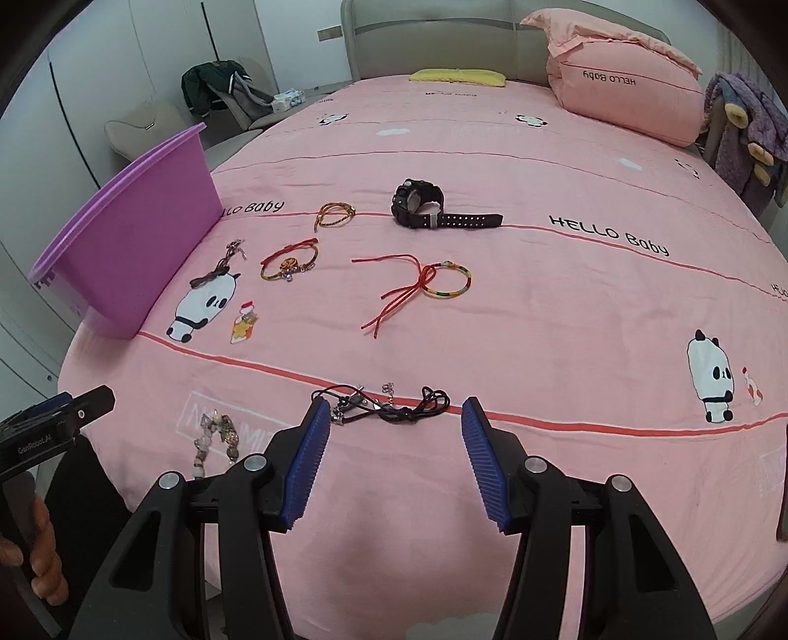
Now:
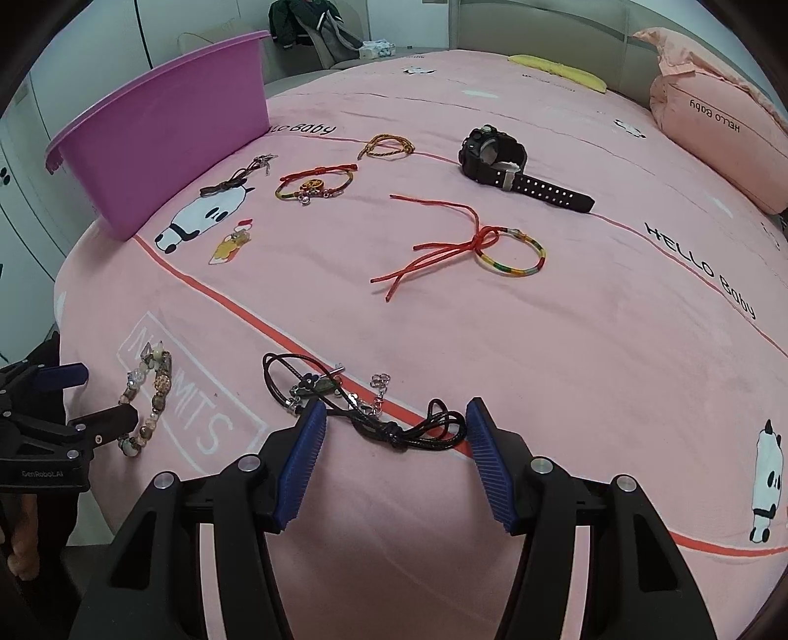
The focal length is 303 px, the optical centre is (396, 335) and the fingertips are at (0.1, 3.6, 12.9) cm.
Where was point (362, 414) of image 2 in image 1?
[386, 409]
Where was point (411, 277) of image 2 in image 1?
[386, 318]
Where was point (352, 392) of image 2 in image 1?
[375, 399]
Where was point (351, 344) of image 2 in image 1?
[364, 371]
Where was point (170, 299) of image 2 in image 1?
[209, 376]
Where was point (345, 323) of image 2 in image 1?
[354, 359]
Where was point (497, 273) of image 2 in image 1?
[441, 298]
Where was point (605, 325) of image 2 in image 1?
[527, 312]
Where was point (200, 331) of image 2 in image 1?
[250, 393]
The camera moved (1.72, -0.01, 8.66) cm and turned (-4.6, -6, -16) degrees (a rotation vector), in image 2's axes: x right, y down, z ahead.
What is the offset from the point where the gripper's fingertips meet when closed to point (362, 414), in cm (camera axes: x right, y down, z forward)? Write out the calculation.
In image 1: (386, 409)
Lens distortion: small
With the camera's turn undone = (386, 409) rotated by (4.6, 6, 16) degrees = (401, 383)
Shift in x = 401 − 362 = 39 px
Pixels from centre = 401 − 396 = 5 px
Depth = (focal length × move right − pixels from centre × move ahead) / shift = (303 × 1.72 − 5 × 8.66) / 39 = (521.16 − 43.3) / 39 = 477.86 / 39 = 12.3 cm
Right of the camera = (x − centre x) × depth / focal length = (362 − 396) × 12.3 / 303 = -1.4 cm
Down from the camera = (y − centre y) × depth / focal length = (414 − 335) × 12.3 / 303 = 3.2 cm
From the fingertips = (right, down, depth) − fingertips = (-1.4, 3.2, 12.3) − (0.1, 3.6, 12.9) = (-1.5, -0.4, -0.6) cm
Between the fingers? yes
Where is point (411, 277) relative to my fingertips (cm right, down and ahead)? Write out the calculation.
In image 1: (386, 318)
Lens distortion: small
With the camera's turn undone = (386, 318) rotated by (4.6, 6, 16) degrees = (426, 296)
Shift in y = 296 − 277 = 19 px
Pixels from centre = 296 − 335 = -39 px
Depth = (focal length × move down − pixels from centre × move ahead) / shift = (303 × (-0.01) − (-39) × 8.66) / 19 = (-3.03 − (-337.74)) / 19 = 334.71 / 19 = 17.6 cm
Right of the camera = (x − centre x) × depth / focal length = (411 − 396) × 17.6 / 303 = 0.9 cm
Down from the camera = (y − centre y) × depth / focal length = (277 − 335) × 17.6 / 303 = -3.4 cm
From the fingertips = (right, down, depth) − fingertips = (0.9, -3.4, 17.6) − (0.1, 3.6, 12.9) = (0.8, -7.0, 4.7) cm
Between the fingers? no
